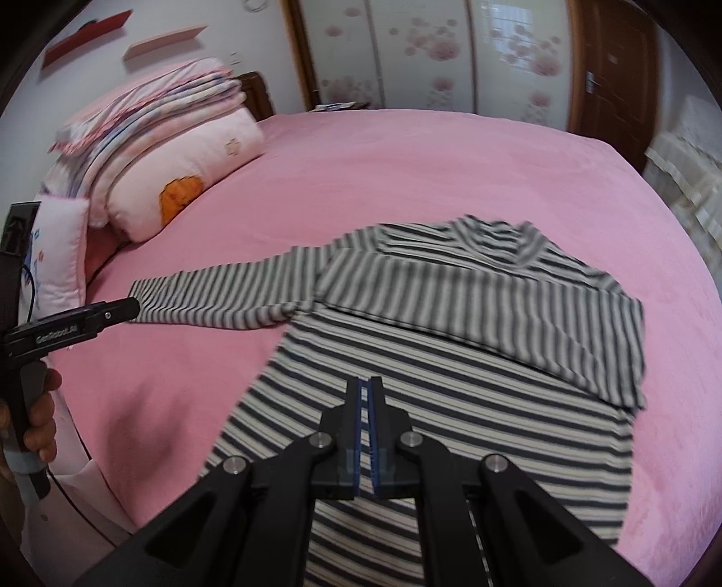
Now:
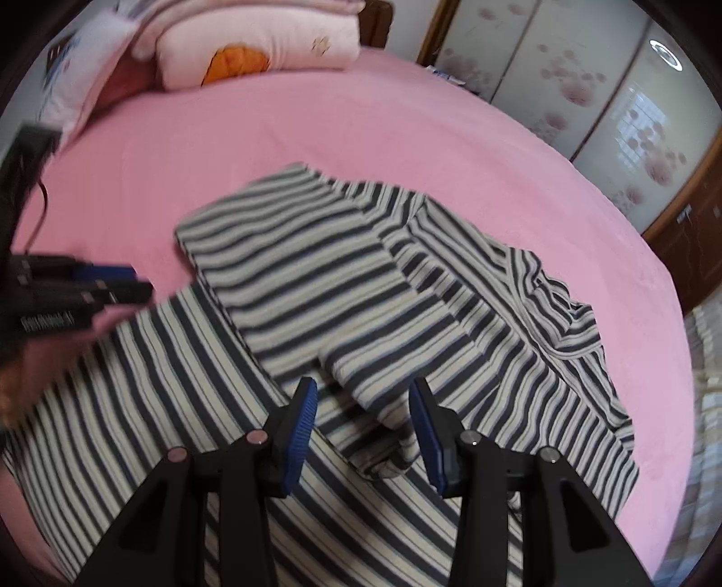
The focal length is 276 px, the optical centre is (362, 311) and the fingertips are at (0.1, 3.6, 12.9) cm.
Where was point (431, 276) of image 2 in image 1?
[409, 269]
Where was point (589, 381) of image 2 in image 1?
[554, 268]
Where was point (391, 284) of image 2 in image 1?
[389, 288]
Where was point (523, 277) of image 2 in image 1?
[469, 234]
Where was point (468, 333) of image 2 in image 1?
[449, 288]
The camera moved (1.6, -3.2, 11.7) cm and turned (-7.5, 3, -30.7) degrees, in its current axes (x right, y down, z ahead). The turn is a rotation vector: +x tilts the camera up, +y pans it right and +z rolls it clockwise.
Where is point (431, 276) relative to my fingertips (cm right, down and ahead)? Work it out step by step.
Same point in image 1: (409, 269)
Lens distortion: too large to triangulate
Estimated depth ≈ 22.3 cm
Right of the camera = (x - centre x) * depth / focal length = (431 - 362) * 22.3 / 276 = 5.6 cm
Down from the camera = (y - centre y) * depth / focal length = (276 - 311) * 22.3 / 276 = -2.8 cm
From the fingertips = (right, down, depth) - fingertips = (5.6, -2.8, 22.3) - (0.1, 3.6, 12.9) = (5.5, -6.4, 9.4) cm
Is that point where the fingertips would close? no
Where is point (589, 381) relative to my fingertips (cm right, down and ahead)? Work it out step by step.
Same point in image 1: (554, 268)
Lens distortion: too large to triangulate
Estimated depth ≈ 21.5 cm
Right of the camera ≈ 24.4 cm
Down from the camera ≈ 7.6 cm
From the fingertips = (right, down, depth) - fingertips = (24.4, 7.6, 21.5) - (0.1, 3.6, 12.9) = (24.3, 4.0, 8.6) cm
Is that point where the fingertips would close? no
